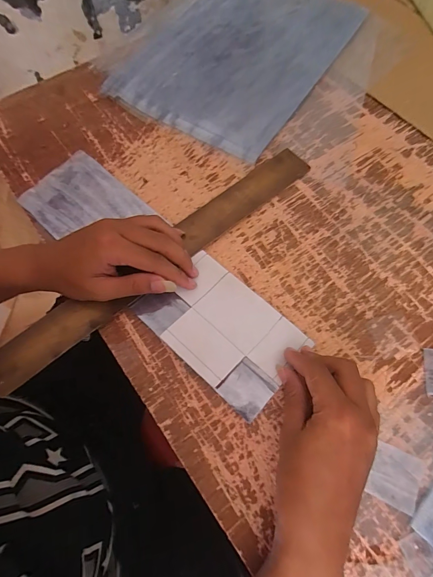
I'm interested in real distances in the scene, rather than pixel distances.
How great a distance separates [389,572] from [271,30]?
0.71 m

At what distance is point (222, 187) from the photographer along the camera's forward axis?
1.358ft

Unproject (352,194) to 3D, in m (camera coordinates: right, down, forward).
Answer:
(0.178, -0.122, 0.398)

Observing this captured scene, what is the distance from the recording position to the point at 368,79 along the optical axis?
472mm

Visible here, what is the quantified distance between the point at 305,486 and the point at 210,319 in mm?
177

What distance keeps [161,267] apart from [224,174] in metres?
0.17

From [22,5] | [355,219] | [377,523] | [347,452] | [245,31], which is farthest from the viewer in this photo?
[22,5]

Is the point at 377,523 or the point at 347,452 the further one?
the point at 377,523

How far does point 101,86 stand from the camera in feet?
1.61

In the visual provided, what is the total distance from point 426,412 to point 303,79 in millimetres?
478

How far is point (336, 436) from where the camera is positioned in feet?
0.70

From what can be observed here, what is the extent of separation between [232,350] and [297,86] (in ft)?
1.33

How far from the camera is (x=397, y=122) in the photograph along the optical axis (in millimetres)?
445

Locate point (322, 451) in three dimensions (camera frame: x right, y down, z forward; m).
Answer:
(0.076, 0.116, 0.214)

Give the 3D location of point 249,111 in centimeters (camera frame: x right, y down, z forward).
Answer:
(4.9, -25.2, 45.4)

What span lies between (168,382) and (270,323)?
0.398ft

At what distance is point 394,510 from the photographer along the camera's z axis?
10.19 inches

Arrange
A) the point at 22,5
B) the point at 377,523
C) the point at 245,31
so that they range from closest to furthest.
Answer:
the point at 377,523 → the point at 245,31 → the point at 22,5

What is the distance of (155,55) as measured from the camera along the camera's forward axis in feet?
1.68

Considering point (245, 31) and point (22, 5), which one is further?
point (22, 5)

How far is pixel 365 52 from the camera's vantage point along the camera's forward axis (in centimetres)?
49.7

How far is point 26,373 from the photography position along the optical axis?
1.087ft

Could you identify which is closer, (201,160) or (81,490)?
(81,490)
